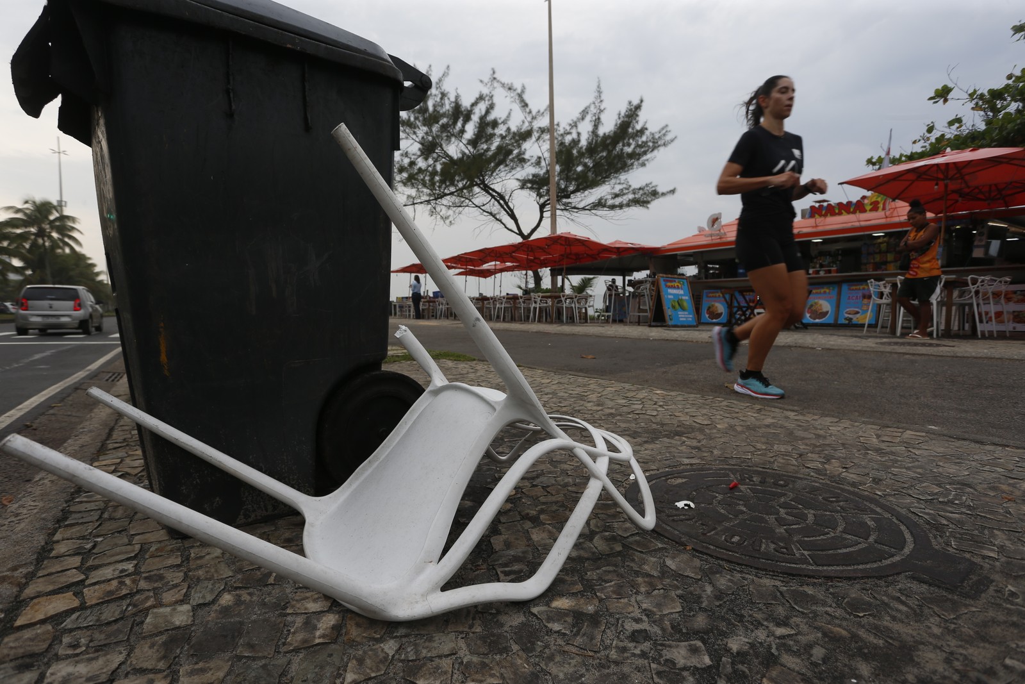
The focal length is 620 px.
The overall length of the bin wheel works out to 21.5 cm.
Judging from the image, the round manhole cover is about 56.9 cm long.
